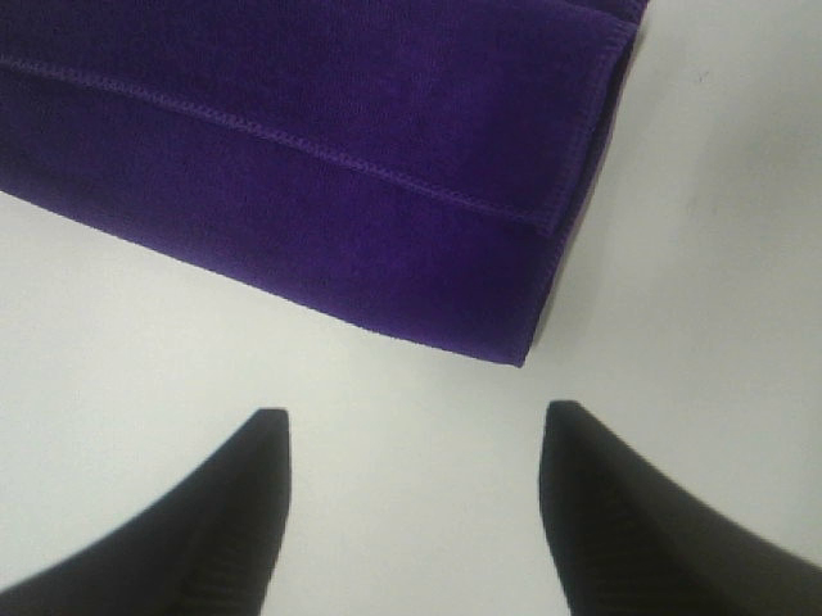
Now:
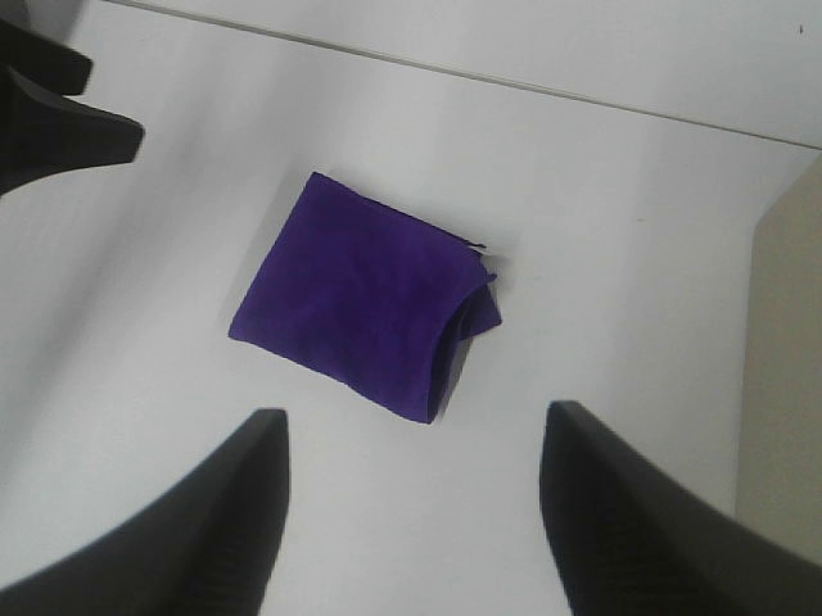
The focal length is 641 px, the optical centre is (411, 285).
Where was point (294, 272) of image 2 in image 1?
[141, 80]
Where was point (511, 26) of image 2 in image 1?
out of view
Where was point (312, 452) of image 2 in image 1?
[225, 428]
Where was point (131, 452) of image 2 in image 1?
out of view
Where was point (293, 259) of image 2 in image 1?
[134, 50]
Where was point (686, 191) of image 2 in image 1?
out of view
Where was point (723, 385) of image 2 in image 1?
out of view
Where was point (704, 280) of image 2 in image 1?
out of view
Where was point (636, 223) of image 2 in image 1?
out of view
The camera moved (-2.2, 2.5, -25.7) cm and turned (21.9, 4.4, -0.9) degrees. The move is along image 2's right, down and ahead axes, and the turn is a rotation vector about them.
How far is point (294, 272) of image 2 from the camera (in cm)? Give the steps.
Same point in image 1: (141, 80)
Lens distortion: small
Without the rotation = (141, 80) rotated by (-21.9, -4.4, 0.9) degrees = (97, 325)
Shift in x = 97 - 294 = -197 px
Pixels from centre = 97 - 411 = -314 px
Depth = (focal length × move right - pixels from centre × move ahead) / shift = (641 × (-2.2) - (-314) × (-25.7)) / (-197) = (-1410.2 - 8069.8) / (-197) = -9480 / (-197) = 48.1 cm
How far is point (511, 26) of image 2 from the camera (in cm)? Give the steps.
Same point in image 1: out of view, so can't triangulate
Depth ≈ 52.5 cm
